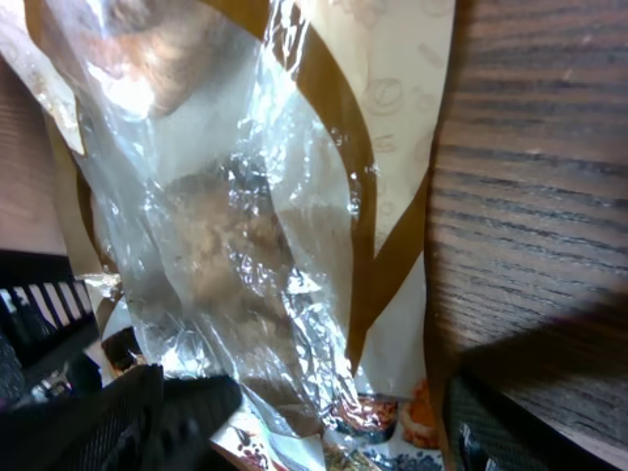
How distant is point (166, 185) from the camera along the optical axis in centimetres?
10.4

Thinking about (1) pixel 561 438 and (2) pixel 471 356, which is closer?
(1) pixel 561 438

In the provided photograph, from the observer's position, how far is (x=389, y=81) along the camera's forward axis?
67 millimetres

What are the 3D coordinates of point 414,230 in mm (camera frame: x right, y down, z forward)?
(19, -1, 80)

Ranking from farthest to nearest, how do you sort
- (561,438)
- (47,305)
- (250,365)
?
(47,305)
(250,365)
(561,438)

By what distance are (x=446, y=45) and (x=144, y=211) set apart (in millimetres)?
86

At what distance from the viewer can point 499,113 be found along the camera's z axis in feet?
0.20

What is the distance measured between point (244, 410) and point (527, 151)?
10.5 cm

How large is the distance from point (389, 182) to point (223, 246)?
0.152 feet

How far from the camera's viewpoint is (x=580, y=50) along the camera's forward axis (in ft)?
0.17

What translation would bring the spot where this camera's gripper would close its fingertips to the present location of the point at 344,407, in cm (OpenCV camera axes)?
(0.9, 0.7, 0.6)

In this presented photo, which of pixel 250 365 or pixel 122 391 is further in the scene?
pixel 250 365

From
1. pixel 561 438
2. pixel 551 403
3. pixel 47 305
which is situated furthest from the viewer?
pixel 47 305

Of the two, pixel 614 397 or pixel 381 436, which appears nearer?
pixel 614 397

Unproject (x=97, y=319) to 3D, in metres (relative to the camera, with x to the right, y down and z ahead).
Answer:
(-0.085, 0.033, 0.165)

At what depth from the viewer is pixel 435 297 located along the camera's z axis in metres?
0.09

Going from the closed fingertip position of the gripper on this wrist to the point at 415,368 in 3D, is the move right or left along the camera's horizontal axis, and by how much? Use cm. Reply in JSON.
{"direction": "right", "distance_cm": 2.4}

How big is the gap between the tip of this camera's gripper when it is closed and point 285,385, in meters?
0.02

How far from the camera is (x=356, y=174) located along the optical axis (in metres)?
0.08

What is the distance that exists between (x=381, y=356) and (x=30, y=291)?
14.4 centimetres

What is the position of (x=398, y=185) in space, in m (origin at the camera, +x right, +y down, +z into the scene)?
(0.015, -0.009, 0.076)

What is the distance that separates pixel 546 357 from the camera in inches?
3.11

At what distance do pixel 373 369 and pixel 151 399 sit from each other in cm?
4.8

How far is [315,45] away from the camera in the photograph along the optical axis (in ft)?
0.23

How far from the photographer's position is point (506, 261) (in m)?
0.07

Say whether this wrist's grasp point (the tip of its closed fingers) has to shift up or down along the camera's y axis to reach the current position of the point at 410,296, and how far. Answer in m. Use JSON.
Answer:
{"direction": "up", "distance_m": 0.022}
